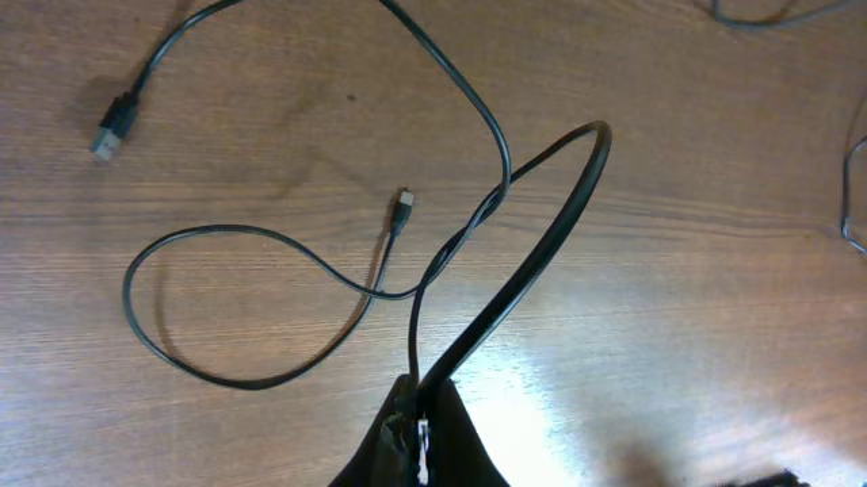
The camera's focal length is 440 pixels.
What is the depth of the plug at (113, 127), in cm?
22.0
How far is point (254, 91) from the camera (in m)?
0.24
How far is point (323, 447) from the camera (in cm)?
30.7
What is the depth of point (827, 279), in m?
0.49
